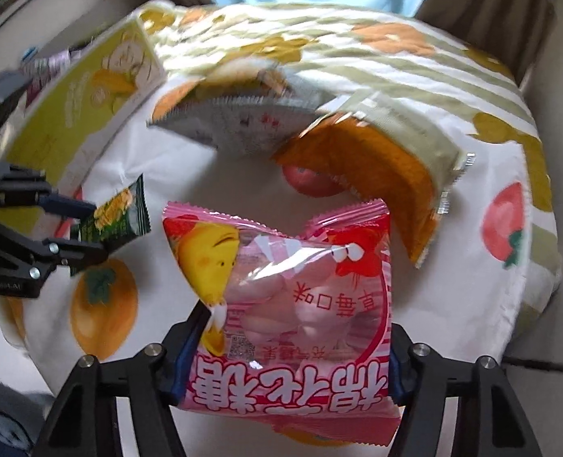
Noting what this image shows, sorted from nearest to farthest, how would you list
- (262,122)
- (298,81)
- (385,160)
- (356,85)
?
(385,160), (262,122), (298,81), (356,85)

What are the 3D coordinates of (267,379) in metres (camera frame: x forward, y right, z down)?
(0.066, -0.004, 0.046)

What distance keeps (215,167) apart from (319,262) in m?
0.142

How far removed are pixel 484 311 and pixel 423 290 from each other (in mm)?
48

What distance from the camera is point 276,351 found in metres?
0.070

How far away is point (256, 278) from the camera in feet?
0.254

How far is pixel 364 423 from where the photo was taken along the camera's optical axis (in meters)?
0.072

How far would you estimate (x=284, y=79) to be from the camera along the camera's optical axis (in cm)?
15.0

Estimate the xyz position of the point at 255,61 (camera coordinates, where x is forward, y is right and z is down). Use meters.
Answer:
(0.143, -0.018, -0.116)

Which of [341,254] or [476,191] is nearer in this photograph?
[341,254]

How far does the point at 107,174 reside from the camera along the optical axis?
0.216 metres

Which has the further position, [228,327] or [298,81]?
[298,81]

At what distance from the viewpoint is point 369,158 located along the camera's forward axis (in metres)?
0.121

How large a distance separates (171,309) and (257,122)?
13.3 centimetres

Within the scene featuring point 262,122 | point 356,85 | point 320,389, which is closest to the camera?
point 320,389

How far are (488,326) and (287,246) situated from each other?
0.140 metres

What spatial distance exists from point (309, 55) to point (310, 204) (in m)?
0.588

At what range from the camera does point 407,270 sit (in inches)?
5.41

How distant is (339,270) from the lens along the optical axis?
0.080m

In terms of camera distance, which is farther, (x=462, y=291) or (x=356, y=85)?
(x=356, y=85)

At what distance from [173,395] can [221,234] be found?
0.056 m

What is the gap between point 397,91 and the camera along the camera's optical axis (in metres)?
0.454

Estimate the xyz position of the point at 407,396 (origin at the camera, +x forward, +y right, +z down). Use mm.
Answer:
(56, 39, 52)
